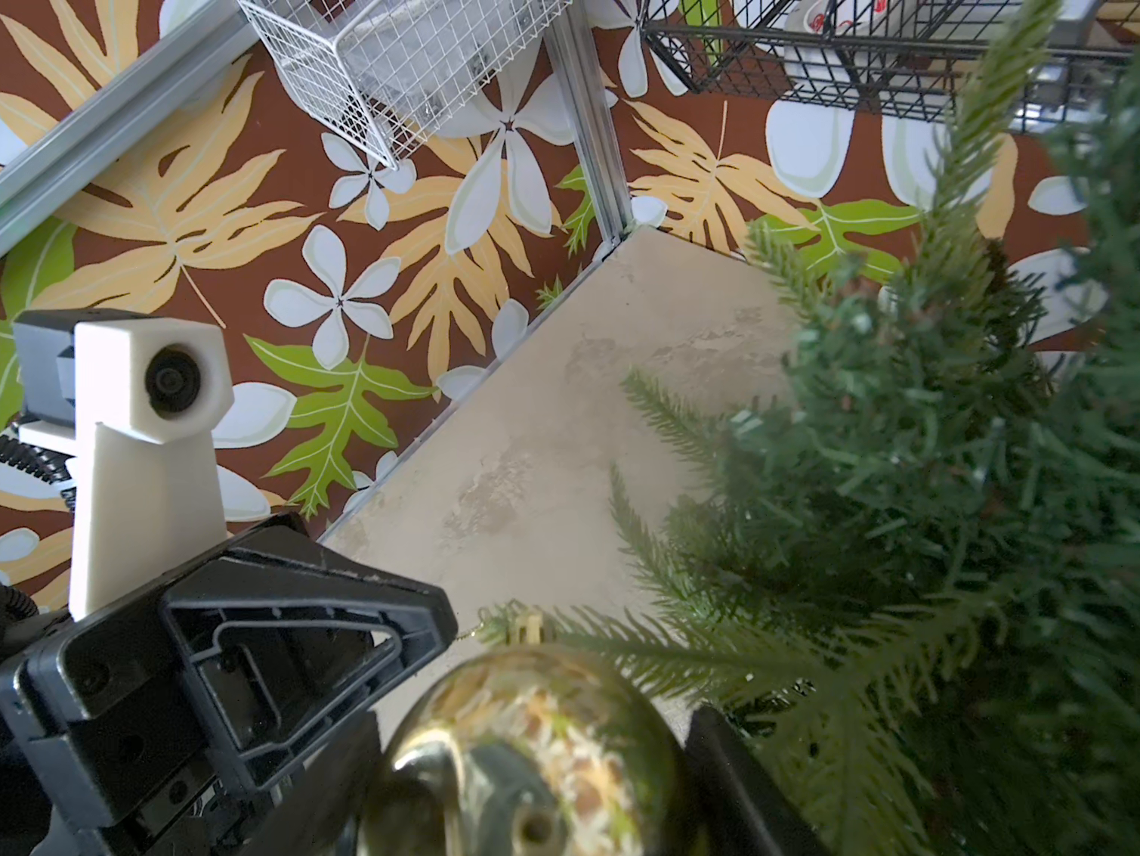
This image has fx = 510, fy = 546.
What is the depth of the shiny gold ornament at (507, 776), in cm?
7.3
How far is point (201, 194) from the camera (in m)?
0.442
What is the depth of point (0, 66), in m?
0.339
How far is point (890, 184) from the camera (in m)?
0.429
